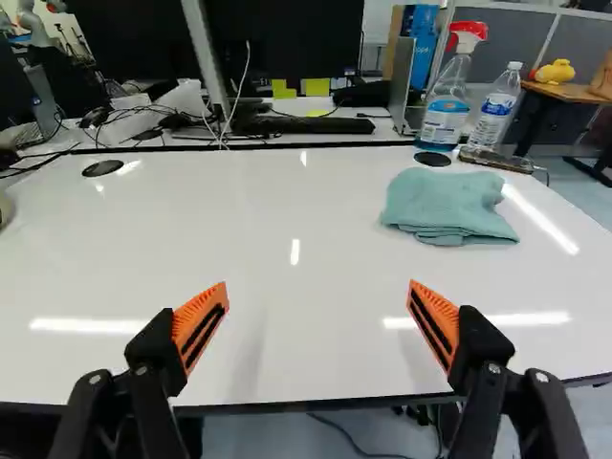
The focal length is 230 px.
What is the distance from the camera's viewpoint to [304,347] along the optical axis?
0.234 m

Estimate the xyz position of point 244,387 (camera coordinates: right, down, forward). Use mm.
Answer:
(-64, 136, 206)

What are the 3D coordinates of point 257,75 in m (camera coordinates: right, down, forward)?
(-0.166, -0.476, 0.660)

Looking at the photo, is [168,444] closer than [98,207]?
Yes

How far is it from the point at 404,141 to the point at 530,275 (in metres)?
0.502

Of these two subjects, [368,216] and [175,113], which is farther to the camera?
[175,113]

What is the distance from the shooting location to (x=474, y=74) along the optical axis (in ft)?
5.530

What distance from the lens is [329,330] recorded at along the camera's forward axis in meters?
0.248

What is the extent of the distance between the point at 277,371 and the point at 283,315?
0.193 feet

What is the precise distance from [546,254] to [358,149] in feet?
1.533

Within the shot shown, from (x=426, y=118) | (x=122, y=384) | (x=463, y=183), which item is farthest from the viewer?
(x=426, y=118)

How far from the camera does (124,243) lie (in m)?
0.353

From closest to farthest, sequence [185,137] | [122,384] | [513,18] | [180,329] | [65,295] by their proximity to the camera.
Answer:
[122,384] < [180,329] < [65,295] < [185,137] < [513,18]

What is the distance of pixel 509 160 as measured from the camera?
0.552 meters

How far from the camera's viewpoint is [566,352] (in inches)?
8.89

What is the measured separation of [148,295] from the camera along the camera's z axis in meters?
0.280

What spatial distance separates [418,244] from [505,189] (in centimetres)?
29.1

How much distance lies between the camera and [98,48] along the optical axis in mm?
563

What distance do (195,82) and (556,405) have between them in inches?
38.85

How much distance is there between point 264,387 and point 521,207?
0.524m

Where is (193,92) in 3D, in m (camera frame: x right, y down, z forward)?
(-0.405, -0.489, 0.756)

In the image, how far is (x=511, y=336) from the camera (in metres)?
0.241
